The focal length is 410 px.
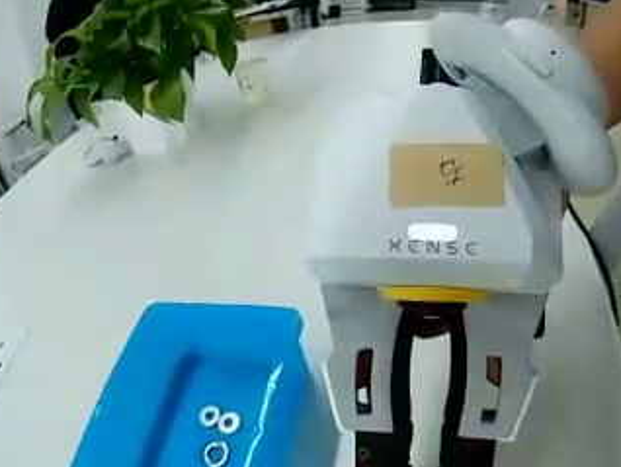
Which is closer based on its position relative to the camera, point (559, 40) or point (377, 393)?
point (559, 40)

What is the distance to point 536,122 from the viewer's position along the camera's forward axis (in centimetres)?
8.5

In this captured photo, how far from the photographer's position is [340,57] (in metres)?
1.029

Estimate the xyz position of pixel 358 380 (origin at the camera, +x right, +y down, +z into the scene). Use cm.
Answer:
(1.7, 5.7, 15.3)

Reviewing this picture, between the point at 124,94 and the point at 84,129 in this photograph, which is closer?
the point at 124,94

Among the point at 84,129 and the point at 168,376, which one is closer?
the point at 168,376

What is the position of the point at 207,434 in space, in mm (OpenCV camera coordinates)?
(-73, 125, 242)

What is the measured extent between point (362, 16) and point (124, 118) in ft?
20.022

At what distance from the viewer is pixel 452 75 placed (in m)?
0.104

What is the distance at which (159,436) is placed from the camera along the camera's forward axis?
9.73 inches

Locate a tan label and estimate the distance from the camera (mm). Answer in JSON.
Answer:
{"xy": [448, 174], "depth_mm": 85}

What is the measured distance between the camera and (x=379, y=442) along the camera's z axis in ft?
0.480

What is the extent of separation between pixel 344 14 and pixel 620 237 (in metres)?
6.764

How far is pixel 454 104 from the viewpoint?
91mm

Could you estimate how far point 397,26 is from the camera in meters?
1.423

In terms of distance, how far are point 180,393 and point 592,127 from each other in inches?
11.35

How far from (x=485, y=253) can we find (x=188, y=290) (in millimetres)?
329

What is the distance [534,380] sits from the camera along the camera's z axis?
0.132m
